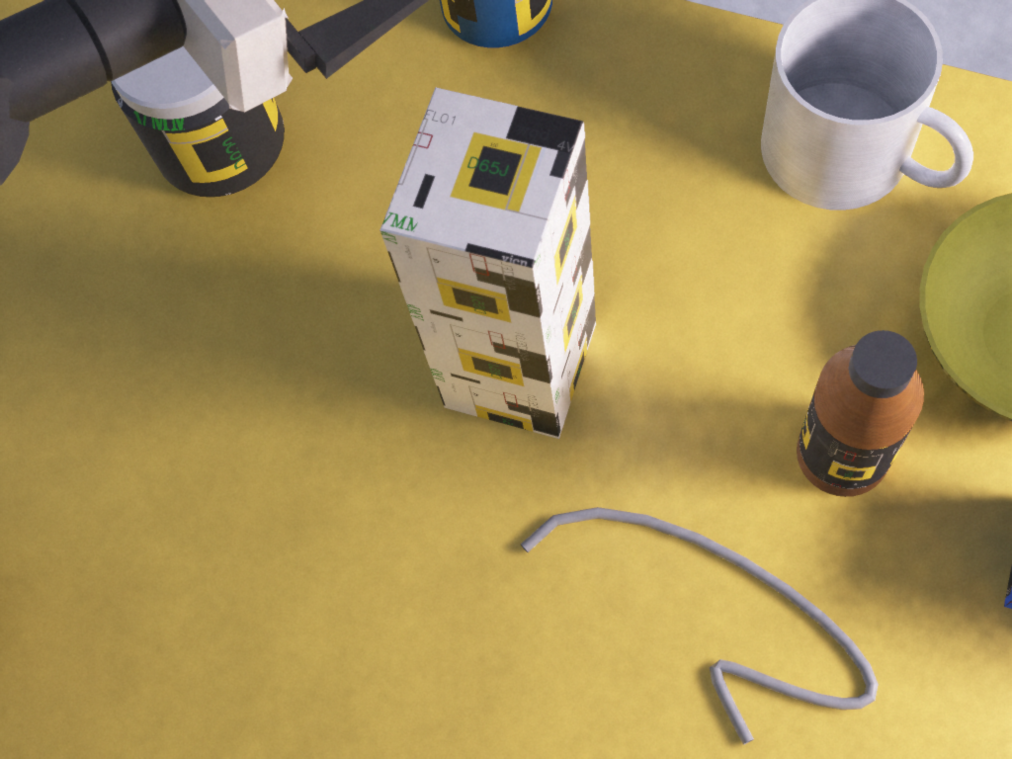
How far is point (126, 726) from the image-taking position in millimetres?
758

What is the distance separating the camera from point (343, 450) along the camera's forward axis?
0.807m

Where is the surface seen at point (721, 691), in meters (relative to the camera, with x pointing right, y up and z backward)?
(0.115, -0.166, -0.732)

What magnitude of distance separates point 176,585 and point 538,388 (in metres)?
0.241

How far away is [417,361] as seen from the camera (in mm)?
824

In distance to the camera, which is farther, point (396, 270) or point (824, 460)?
point (824, 460)

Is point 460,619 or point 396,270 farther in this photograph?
point 460,619

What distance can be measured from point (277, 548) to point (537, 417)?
0.549 ft

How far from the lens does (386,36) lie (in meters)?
0.913

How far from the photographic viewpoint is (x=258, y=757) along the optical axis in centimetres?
74.6

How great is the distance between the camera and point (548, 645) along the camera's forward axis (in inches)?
29.71

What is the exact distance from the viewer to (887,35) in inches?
31.70

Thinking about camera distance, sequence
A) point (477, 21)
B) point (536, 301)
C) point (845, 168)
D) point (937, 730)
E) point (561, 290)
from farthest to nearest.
point (477, 21)
point (845, 168)
point (937, 730)
point (561, 290)
point (536, 301)

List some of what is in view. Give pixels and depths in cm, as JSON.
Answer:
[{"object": "box", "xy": [497, 257], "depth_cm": 59.4}]

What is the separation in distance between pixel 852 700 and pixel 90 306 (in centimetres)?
50.8

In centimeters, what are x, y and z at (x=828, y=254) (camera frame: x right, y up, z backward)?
(19.4, 7.5, -82.7)

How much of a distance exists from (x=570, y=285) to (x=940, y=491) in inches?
9.73

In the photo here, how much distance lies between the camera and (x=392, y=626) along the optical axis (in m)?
0.766
